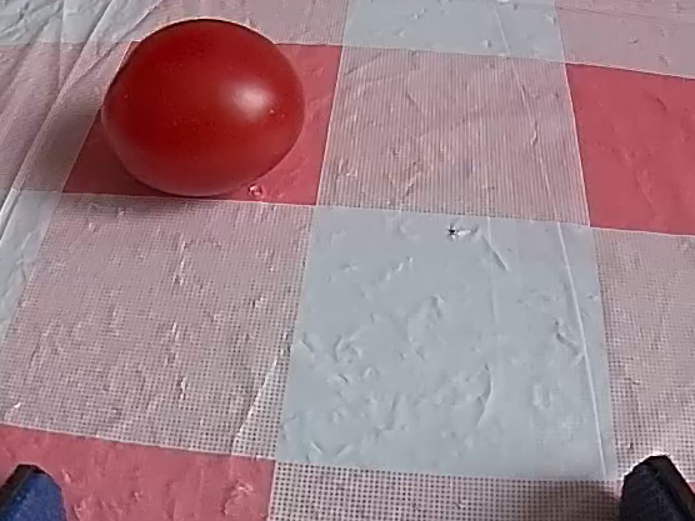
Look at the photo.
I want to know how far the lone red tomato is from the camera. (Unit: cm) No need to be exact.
14
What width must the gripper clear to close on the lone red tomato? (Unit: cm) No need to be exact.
4
